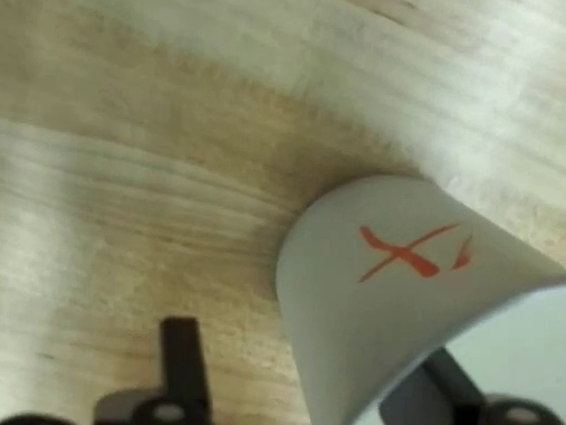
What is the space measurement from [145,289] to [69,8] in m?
0.08

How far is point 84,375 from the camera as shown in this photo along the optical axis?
23.6cm

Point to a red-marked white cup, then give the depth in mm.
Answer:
(396, 317), 158 mm

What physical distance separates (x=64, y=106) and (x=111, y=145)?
0.02 metres

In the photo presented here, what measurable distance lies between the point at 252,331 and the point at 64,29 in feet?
0.33

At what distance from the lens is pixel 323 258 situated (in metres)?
0.20

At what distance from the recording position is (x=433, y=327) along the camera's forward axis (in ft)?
0.49

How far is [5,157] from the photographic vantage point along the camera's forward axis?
206mm

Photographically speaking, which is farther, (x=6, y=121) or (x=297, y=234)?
(x=297, y=234)

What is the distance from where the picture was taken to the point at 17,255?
0.22m

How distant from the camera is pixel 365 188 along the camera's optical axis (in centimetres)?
22.1

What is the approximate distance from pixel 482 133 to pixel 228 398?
0.346ft

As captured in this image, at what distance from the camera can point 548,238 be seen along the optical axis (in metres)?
0.25

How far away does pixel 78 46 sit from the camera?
0.20m

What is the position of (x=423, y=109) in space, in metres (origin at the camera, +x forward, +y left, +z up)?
(0.227, -0.036, 0.027)

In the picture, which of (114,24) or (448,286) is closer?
(448,286)

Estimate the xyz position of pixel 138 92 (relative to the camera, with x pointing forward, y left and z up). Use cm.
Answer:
(20.7, 3.7, 3.0)

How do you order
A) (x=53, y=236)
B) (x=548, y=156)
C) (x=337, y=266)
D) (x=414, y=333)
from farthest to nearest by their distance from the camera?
(x=548, y=156) > (x=53, y=236) > (x=337, y=266) > (x=414, y=333)
